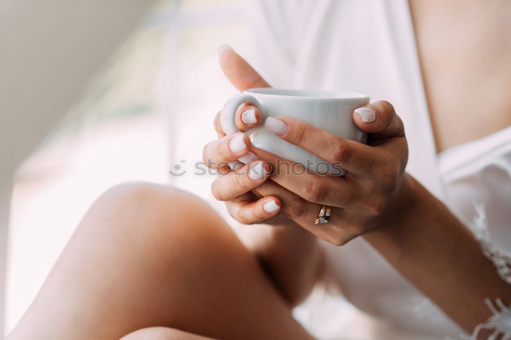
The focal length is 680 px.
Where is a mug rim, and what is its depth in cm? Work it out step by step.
Position in the image: (304, 90)
Edges: (243, 91), (368, 96)
Size in the image = √((368 - 243)² + (96 - 91)²) = 125 px
Actual size ≈ 9.5 cm
Depth = focal length × actual size / size in the image = 680 × 9.5 / 125 = 51.7 cm
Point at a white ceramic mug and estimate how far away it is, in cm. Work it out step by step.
Position in the image: (303, 110)
Edges: (220, 115), (366, 134)
Size in the image = √((366 - 220)² + (134 - 115)²) = 147 px
Actual size ≈ 10.0 cm
Depth = focal length × actual size / size in the image = 680 × 10.0 / 147 = 46.3 cm
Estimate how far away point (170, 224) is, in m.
0.59
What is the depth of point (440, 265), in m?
0.62
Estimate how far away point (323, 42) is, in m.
0.79
